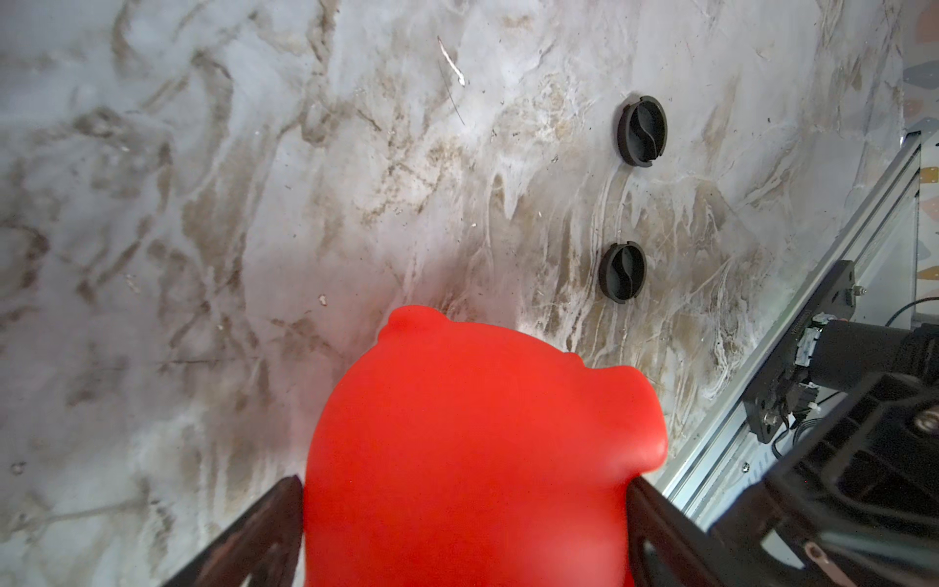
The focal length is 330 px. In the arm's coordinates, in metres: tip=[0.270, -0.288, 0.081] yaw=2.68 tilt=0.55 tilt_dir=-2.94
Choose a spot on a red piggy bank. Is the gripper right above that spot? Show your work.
Red piggy bank: at (480, 447)
Where the gripper would land: (464, 491)
Gap right in the image ≈ -0.003 m
Gap up in the image ≈ 0.021 m
Image right, in the arm's axes = (cos(yaw), sin(yaw)) = (cos(2.68), sin(2.68)) = (-0.895, 0.445)
Image up, in the arm's axes = (-sin(yaw), cos(yaw)) = (-0.445, -0.895)
Move = gap right × image right + gap up × image up = -0.003 × (-0.895, 0.445) + 0.021 × (-0.445, -0.895) = (-0.007, -0.020) m
New position = tip + move = (0.270, -0.288) + (-0.007, -0.020) = (0.263, -0.308) m
Length of the move = √((-0.007)² + (-0.020)²) = 0.021 m
Lined up (within 0.02 m)? 0.021 ≥ 0.02, so no
